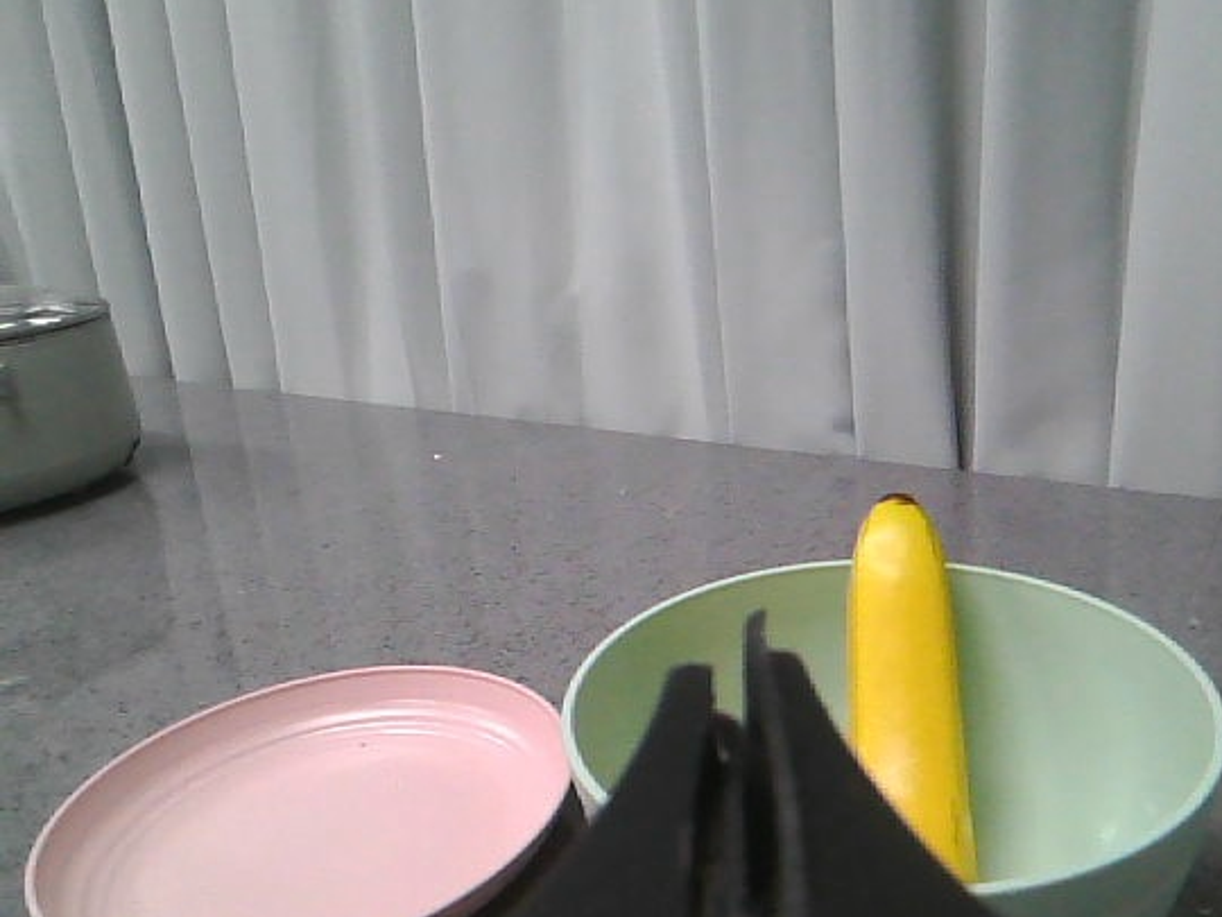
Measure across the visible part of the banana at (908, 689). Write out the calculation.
Physical size ~ 4.0 cm
Endpoints: (847, 695), (960, 685)
Size in pixels = sqrt((960 - 847)**2 + (695 - 685)**2) = 113 px
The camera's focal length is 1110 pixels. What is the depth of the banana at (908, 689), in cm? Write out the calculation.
Distance from the camera = focal length * physical size / size in pixels = 1110 * 4.0 / 113 = 39.3 cm
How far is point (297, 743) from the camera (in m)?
0.511
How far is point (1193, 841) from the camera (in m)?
0.292
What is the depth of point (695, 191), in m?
0.895
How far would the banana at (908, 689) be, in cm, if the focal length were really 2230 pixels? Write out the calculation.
Distance from the camera = focal length * physical size / size in pixels = 2230 * 4.0 / 113 = 78.9 cm
